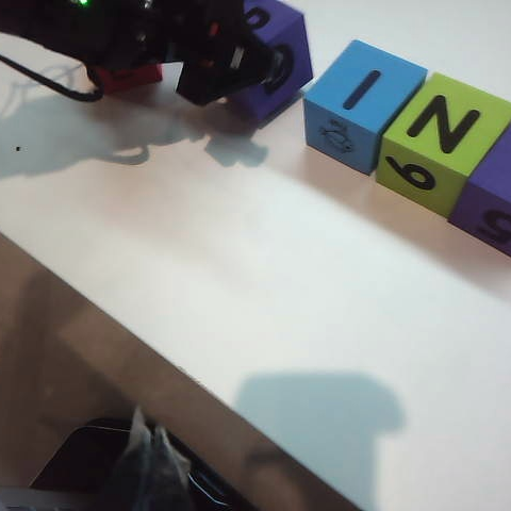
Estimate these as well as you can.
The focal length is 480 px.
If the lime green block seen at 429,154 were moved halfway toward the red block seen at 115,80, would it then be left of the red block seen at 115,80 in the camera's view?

No.

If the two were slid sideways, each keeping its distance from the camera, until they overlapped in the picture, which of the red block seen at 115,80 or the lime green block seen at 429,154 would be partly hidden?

The red block.

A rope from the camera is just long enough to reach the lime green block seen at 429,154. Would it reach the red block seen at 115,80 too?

No.

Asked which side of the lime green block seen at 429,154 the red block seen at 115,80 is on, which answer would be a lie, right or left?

Right.

